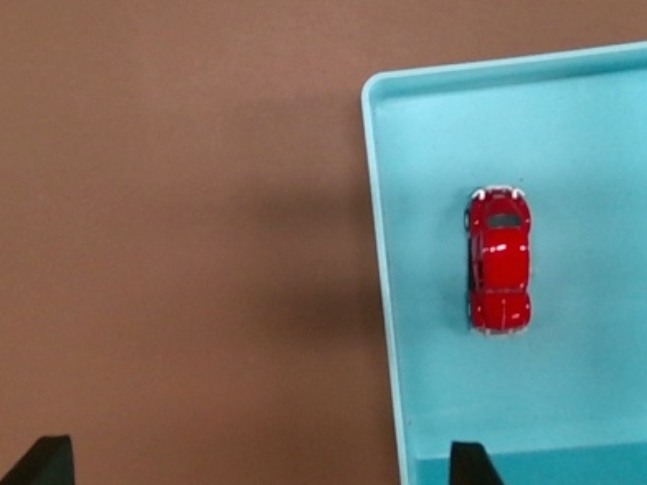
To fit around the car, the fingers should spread 4.2 centimeters.
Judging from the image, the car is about 10.8 centimeters long.
